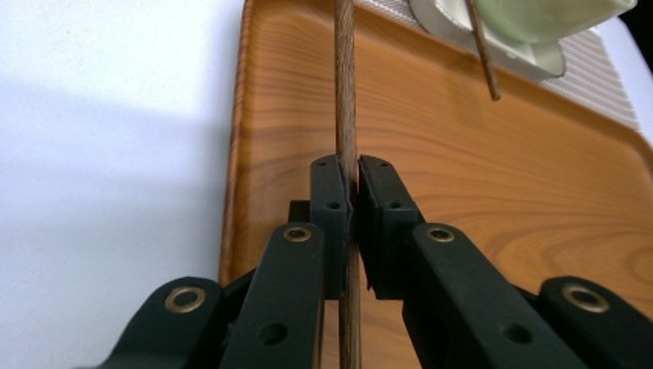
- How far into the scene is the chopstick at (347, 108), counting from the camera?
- 11.2 centimetres.
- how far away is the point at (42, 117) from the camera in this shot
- 9.5 centimetres.
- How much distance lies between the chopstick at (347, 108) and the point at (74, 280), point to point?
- 9.3 centimetres.
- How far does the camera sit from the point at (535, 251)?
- 17.9 centimetres.
